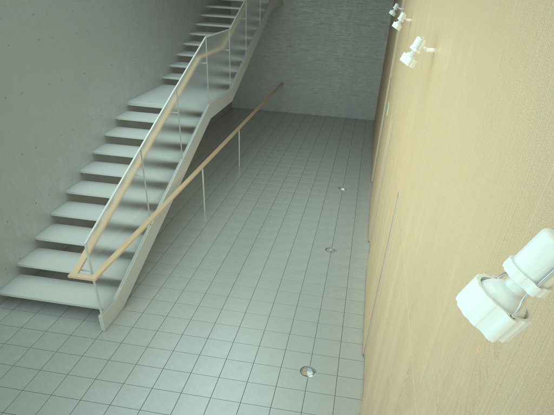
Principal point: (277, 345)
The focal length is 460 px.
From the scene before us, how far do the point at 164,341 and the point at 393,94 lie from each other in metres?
4.99

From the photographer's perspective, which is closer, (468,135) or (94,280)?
(468,135)

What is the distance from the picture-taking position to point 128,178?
224 inches

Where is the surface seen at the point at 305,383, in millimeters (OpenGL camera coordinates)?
(315, -426, -5089)

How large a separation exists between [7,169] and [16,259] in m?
1.12

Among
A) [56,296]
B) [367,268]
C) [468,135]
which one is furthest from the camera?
[367,268]

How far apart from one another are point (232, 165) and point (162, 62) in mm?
2448

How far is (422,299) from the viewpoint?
2.25 m

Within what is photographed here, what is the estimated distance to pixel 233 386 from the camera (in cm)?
500

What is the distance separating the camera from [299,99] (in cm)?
1479

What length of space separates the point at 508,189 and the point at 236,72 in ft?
33.2

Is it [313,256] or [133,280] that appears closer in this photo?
[133,280]

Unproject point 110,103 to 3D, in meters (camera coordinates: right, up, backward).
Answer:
(-2.86, 4.16, -7.90)

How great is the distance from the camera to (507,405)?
106cm

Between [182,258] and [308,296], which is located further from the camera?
[182,258]

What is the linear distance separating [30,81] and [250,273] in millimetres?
3757

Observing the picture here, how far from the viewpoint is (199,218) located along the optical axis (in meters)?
8.34

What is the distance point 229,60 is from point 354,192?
3.58 m

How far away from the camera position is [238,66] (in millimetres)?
9817

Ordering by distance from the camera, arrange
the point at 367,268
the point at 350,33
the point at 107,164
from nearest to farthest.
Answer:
the point at 367,268 → the point at 107,164 → the point at 350,33

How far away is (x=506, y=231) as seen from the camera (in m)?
1.23

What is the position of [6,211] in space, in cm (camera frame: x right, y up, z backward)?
(-345, 170, -585)

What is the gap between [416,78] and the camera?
3.99m
